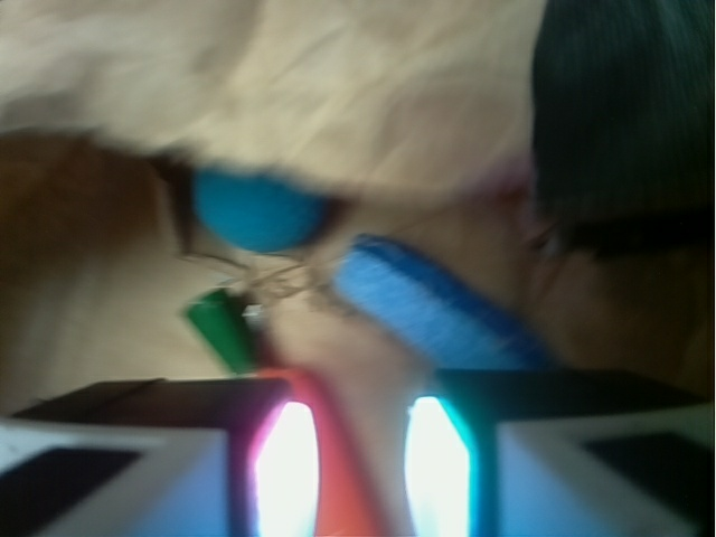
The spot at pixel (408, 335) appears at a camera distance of 10.4 centimeters.
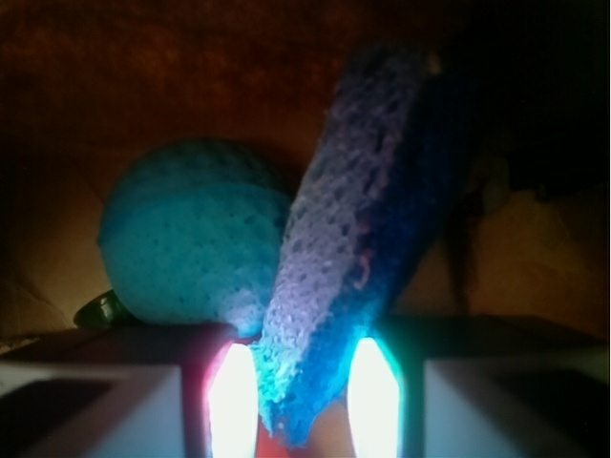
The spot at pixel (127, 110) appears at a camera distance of 8.7 centimeters.
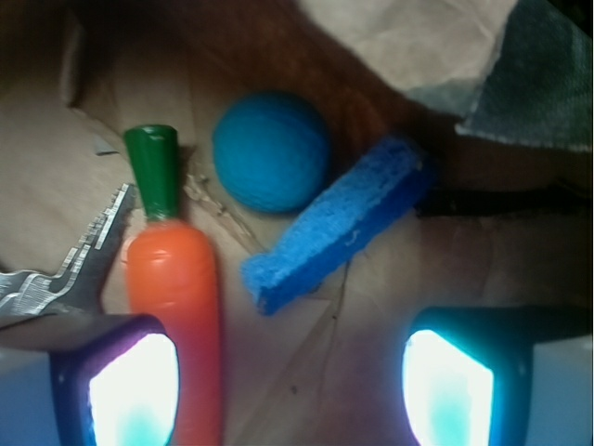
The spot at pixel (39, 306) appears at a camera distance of 10.8 centimeters.
